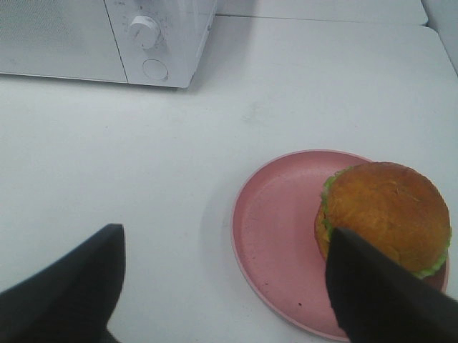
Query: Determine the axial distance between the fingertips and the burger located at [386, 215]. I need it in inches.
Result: roughly 5.3 inches
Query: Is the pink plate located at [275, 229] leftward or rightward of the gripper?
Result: right
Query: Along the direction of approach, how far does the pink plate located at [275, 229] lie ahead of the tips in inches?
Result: roughly 9.1 inches
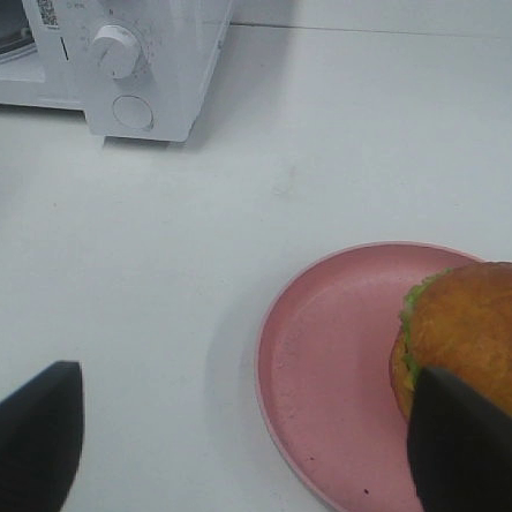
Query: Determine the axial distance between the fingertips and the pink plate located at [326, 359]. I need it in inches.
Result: roughly 9.4 inches
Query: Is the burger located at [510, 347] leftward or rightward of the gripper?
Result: right
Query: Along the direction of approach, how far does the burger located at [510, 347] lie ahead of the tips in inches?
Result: roughly 5.2 inches
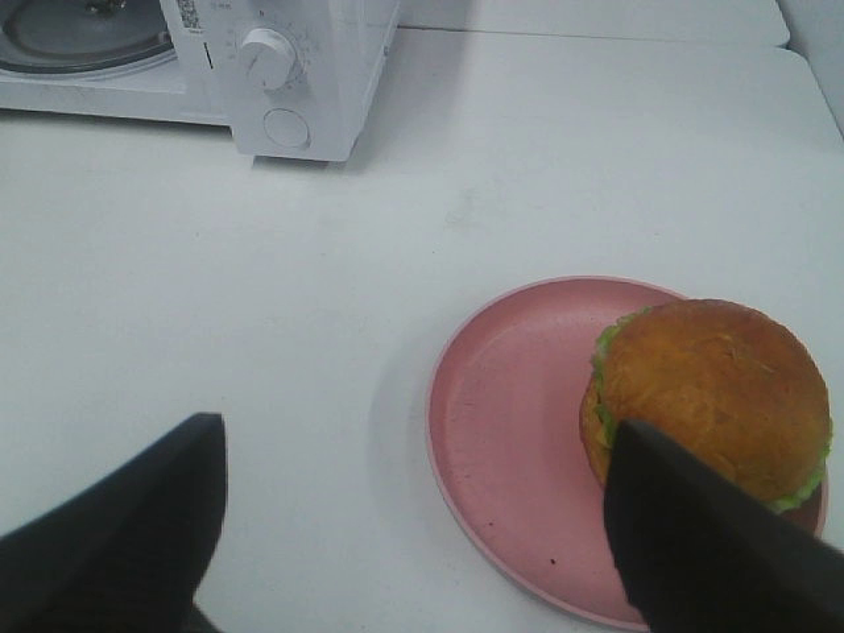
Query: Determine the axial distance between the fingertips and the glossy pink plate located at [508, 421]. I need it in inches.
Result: roughly 9.2 inches
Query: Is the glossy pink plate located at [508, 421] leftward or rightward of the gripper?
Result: right
